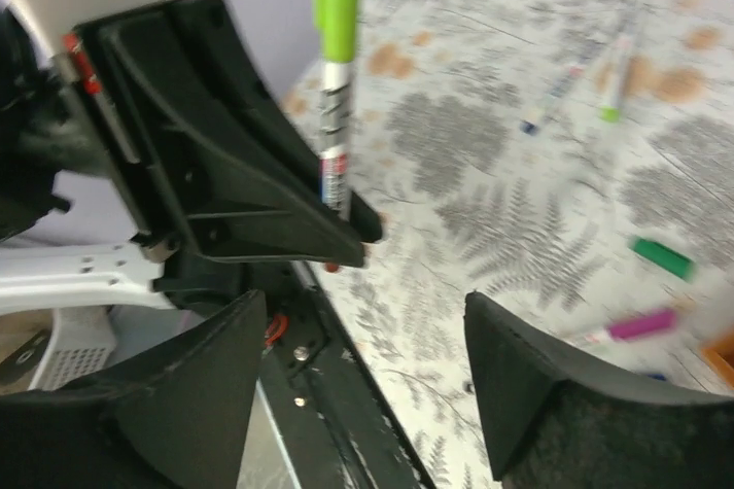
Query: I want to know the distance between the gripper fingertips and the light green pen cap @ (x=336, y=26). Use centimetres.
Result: 8.5 centimetres.
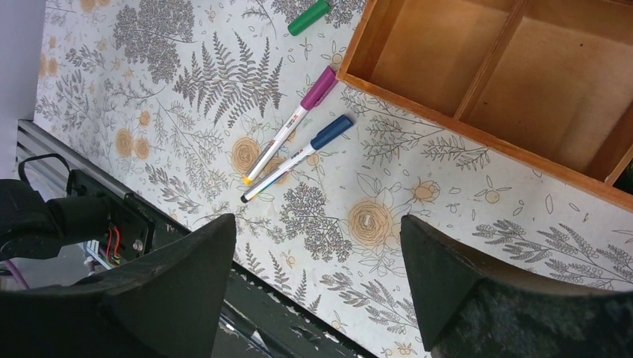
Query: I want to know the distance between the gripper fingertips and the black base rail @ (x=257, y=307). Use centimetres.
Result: 23.6 centimetres.
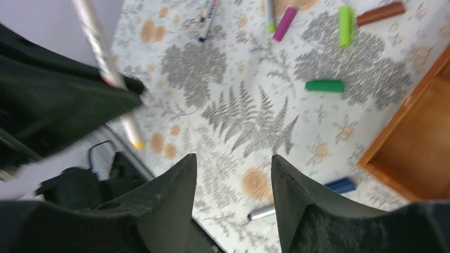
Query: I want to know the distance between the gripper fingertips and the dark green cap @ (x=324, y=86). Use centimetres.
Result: 17.0 centimetres.
